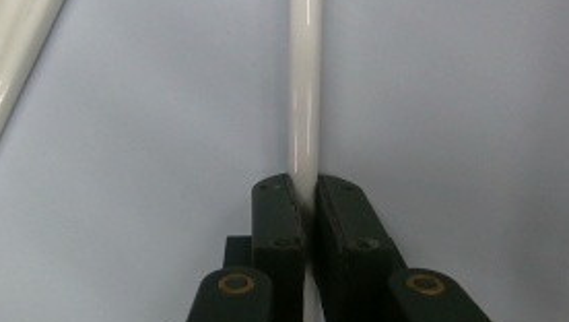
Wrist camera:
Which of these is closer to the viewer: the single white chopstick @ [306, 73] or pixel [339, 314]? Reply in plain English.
Of the single white chopstick @ [306, 73] and pixel [339, 314], the lower depth value goes to pixel [339, 314].

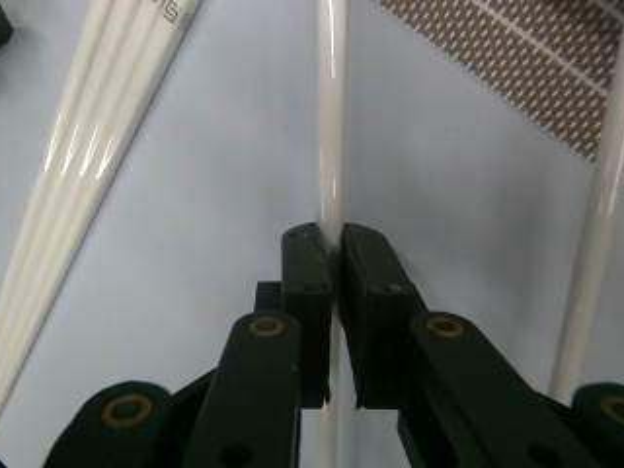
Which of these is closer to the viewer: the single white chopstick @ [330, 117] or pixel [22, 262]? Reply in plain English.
Of the single white chopstick @ [330, 117] and pixel [22, 262], the lower depth value goes to the single white chopstick @ [330, 117].

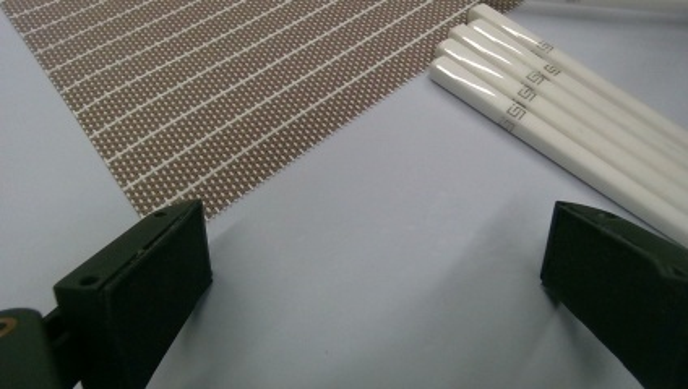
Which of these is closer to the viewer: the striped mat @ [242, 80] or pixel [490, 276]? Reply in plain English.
Of the striped mat @ [242, 80] and pixel [490, 276], the lower depth value goes to pixel [490, 276].

